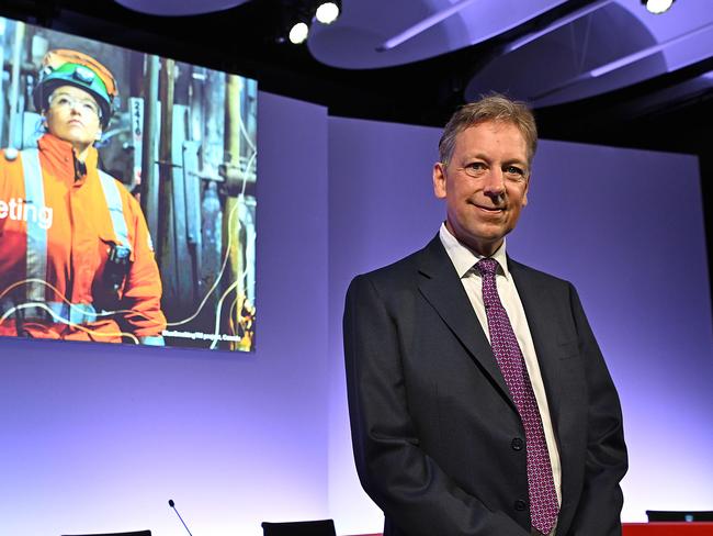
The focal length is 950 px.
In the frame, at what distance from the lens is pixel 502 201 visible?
5.47 ft

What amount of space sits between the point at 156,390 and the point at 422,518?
3820 mm

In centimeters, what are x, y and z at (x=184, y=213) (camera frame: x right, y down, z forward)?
(-94, -30, 521)

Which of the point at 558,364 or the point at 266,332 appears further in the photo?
the point at 266,332

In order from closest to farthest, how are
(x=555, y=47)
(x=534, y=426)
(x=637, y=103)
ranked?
(x=534, y=426) < (x=555, y=47) < (x=637, y=103)

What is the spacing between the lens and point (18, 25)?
4.87 meters

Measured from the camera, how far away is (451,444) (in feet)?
5.03

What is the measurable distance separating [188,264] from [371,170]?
164 cm

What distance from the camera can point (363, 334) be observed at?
1617 millimetres

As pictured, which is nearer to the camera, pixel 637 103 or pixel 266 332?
pixel 266 332

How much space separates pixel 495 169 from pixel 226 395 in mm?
3868

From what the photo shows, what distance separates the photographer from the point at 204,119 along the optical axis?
5.40m

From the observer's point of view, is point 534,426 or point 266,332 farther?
point 266,332

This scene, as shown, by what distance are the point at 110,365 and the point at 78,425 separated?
13.5 inches

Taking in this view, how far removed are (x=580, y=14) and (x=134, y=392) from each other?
343 centimetres

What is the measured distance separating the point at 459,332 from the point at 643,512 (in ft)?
17.3

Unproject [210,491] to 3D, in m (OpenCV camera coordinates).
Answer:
(-0.80, 1.21, 5.17)

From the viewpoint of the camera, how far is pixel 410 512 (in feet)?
4.81

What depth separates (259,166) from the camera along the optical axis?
5719 millimetres

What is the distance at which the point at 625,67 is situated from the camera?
6.42 meters

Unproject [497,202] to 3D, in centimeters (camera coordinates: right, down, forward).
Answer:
(25, -11, 167)

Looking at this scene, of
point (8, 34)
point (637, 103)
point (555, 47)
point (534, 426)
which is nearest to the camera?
point (534, 426)

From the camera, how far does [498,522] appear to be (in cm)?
144
